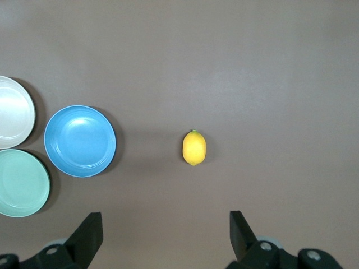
For alignment with the lemon near (194, 148), the direction of travel is right.
Ignoring sideways offset, the lemon near (194, 148) is ahead of the fingertips along the tool axis by 0.374 m.
